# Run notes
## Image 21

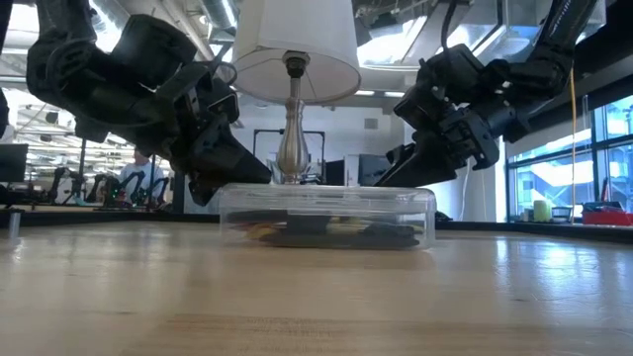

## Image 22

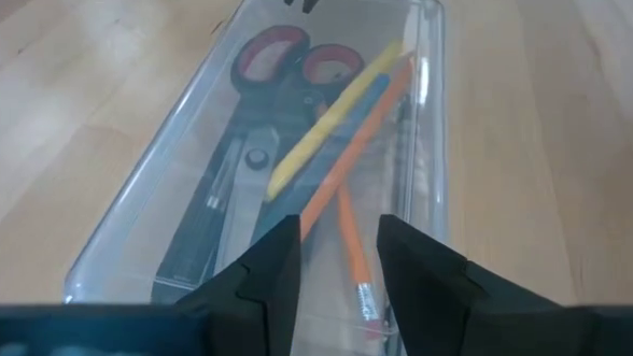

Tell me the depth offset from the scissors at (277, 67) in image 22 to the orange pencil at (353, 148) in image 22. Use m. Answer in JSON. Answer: {"answer_m": -0.04}
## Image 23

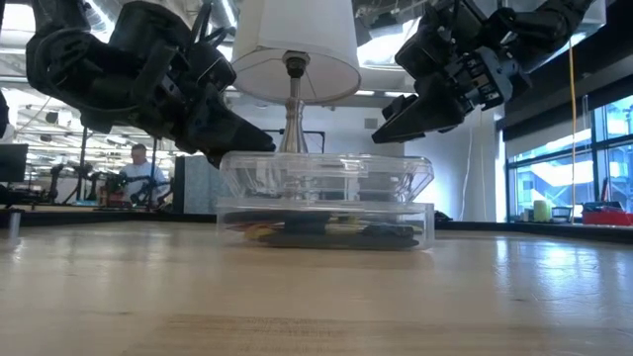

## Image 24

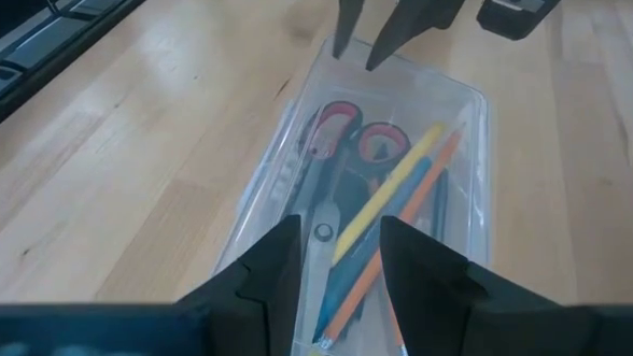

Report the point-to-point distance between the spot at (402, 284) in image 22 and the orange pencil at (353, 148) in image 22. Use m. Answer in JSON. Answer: {"answer_m": 0.11}
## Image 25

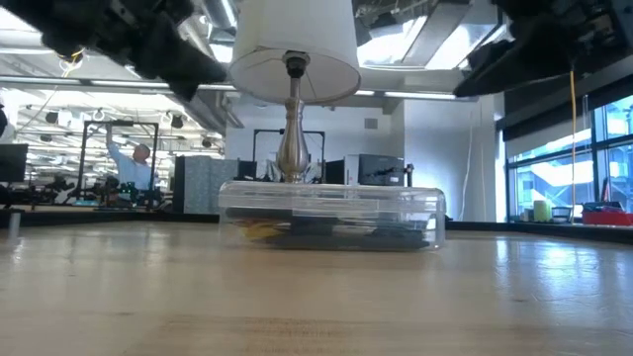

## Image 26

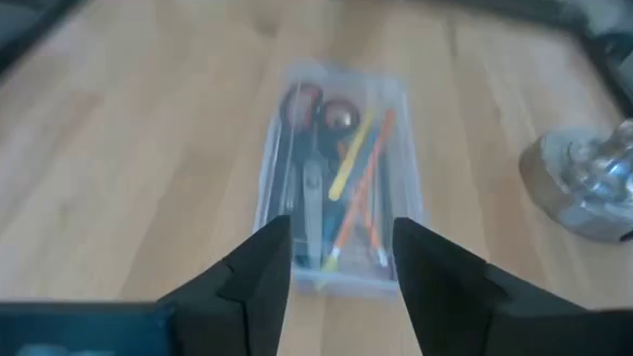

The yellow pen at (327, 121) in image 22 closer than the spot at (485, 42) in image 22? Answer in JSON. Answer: {"answer": true}
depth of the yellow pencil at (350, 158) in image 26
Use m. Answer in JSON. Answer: {"answer_m": 0.35}
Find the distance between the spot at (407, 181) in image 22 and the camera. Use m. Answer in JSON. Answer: {"answer_m": 0.17}
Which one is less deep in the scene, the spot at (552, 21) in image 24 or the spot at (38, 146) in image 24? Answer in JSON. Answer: {"answer": "spot at (38, 146) in image 24"}
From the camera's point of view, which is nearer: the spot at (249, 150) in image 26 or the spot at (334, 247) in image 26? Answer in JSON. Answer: {"answer": "spot at (334, 247) in image 26"}
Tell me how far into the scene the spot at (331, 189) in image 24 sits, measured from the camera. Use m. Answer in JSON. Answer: {"answer_m": 0.25}
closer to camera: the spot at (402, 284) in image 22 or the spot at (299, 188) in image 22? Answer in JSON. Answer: {"answer": "spot at (402, 284) in image 22"}
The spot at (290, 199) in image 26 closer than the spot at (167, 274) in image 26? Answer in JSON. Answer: {"answer": false}
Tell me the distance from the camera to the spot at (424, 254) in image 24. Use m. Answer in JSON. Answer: {"answer_m": 0.08}
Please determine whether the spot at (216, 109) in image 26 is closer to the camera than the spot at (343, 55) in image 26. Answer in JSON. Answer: {"answer": true}
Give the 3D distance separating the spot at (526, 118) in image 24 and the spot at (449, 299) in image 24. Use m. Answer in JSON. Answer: {"answer_m": 0.31}
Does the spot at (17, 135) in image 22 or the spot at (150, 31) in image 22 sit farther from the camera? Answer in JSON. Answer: {"answer": "spot at (150, 31) in image 22"}
